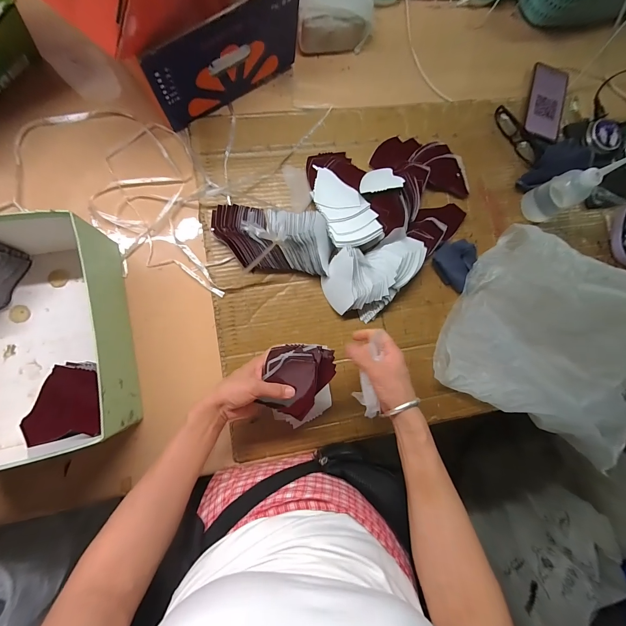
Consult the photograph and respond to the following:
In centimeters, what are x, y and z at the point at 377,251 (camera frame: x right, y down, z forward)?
(11.0, -10.4, 50.6)

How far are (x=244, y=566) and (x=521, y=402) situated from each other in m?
0.496

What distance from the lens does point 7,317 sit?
462 mm

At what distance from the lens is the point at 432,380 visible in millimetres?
545

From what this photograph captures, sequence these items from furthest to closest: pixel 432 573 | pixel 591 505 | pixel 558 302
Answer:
pixel 591 505 > pixel 558 302 > pixel 432 573

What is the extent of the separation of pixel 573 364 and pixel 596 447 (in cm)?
18.1

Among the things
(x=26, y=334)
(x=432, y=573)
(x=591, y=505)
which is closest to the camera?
(x=432, y=573)

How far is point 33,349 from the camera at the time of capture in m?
0.464

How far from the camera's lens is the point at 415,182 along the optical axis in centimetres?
54.3

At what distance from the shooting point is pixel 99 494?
1.490 feet

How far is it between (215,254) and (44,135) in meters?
0.345

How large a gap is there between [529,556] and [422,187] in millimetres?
1304

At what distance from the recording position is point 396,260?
0.501 m

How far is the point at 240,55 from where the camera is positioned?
1.568 feet

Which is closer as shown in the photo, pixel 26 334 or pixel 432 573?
pixel 432 573

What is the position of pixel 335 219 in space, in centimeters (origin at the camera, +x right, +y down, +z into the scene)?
(3.8, -15.8, 50.6)

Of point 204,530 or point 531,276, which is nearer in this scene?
point 204,530

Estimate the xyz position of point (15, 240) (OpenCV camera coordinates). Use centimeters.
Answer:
(-44.5, -10.9, 44.8)

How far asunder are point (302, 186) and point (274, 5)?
0.821 ft

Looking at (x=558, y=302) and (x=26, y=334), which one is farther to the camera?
(x=558, y=302)

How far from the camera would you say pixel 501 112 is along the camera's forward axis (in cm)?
60.9

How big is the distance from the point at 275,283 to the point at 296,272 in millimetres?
42

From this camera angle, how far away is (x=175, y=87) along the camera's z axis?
1.487ft
